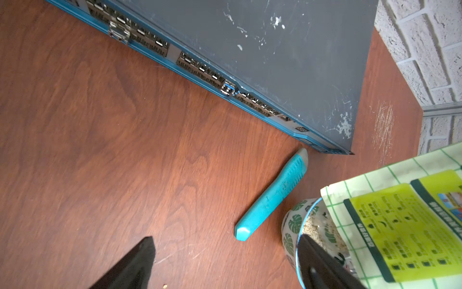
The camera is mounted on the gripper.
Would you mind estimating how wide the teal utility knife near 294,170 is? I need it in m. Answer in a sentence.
The teal utility knife near 294,170 is approximately 0.028 m in width.
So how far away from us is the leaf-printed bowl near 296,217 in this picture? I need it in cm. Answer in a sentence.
The leaf-printed bowl near 296,217 appears at a camera distance of 21.1 cm.
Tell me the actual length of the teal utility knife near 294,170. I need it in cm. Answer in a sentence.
The maximum extent of the teal utility knife near 294,170 is roughly 15.4 cm.
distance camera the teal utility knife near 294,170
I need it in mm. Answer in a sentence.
Along the camera's viewing axis, the teal utility knife near 294,170 is 234 mm out.
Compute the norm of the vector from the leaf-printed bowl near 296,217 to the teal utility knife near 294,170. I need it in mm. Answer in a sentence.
The real-world distance between the leaf-printed bowl near 296,217 and the teal utility knife near 294,170 is approximately 60 mm.
